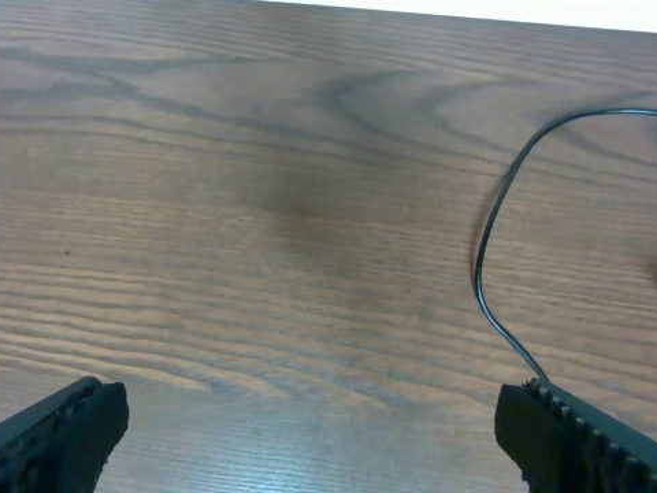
**Question:** What's the distance to the point at (400, 117) from the camera position? Give it in millimetres.
**Answer:** 390

**Question:** I want to know how far the point at (201, 263) is from the point at (251, 289). Give it in millimetres.
**Answer:** 45

**Question:** How far from the point at (273, 267) is the point at (400, 117)? Give it in millimetres.
**Answer:** 172

